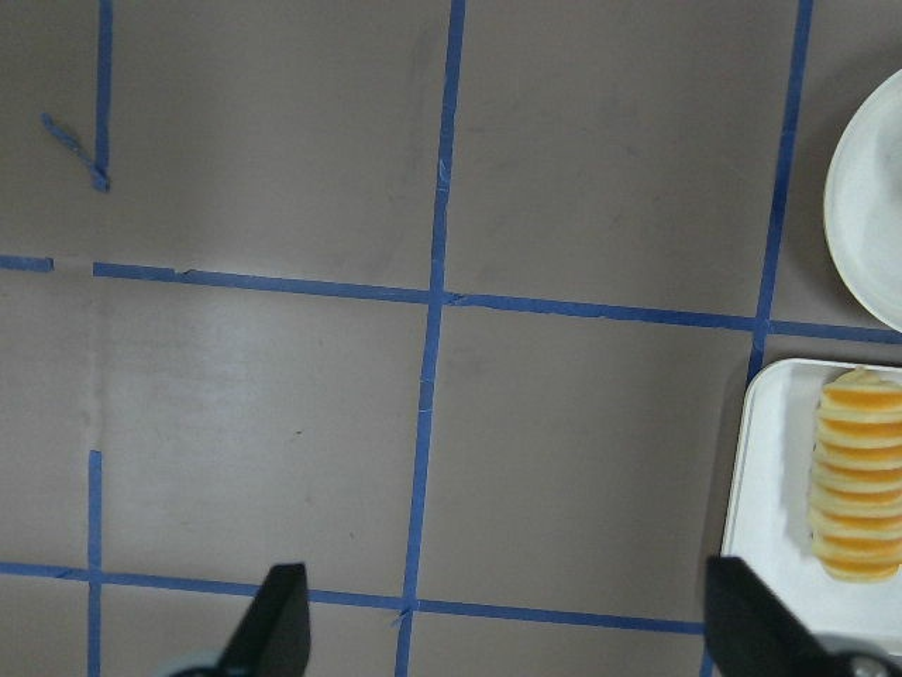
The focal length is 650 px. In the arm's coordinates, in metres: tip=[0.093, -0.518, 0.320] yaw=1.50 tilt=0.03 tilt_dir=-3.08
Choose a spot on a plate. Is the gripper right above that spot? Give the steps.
Plate: pixel (765, 532)
Spot straight below the gripper: (476, 388)
Offset right in the image: about 0.216 m
Offset up in the image: about -0.116 m
Image right, in the arm's axes = (cos(yaw), sin(yaw)) = (cos(1.50), sin(1.50)) = (0.071, 0.997)
Image up, in the arm's axes = (-sin(yaw), cos(yaw)) = (-0.997, 0.071)
Move = offset right * image right + offset up * image up = 0.216 * (0.071, 0.997) + (-0.116) * (-0.997, 0.071) = (0.131, 0.207) m
Goal = tip + move = (0.093, -0.518) + (0.131, 0.207) = (0.224, -0.311) m
Distance to move = sqrt(0.131^2 + 0.207^2) = 0.245 m
Lined up (within 0.02 m)? 0.245 >= 0.02, so no
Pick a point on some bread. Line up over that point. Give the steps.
Bread: pixel (856, 468)
Spot straight below the gripper: (476, 388)
Offset right in the image: about 0.260 m
Offset up in the image: about -0.058 m
Image right, in the arm's axes = (cos(yaw), sin(yaw)) = (cos(1.50), sin(1.50)) = (0.071, 0.997)
Image up, in the arm's axes = (-sin(yaw), cos(yaw)) = (-0.997, 0.071)
Move = offset right * image right + offset up * image up = 0.260 * (0.071, 0.997) + (-0.058) * (-0.997, 0.071) = (0.076, 0.255) m
Goal = tip + move = (0.093, -0.518) + (0.076, 0.255) = (0.169, -0.263) m
Distance to move = sqrt(0.076^2 + 0.255^2) = 0.266 m
Lined up already (within 0.02 m)? 0.266 >= 0.02, so no
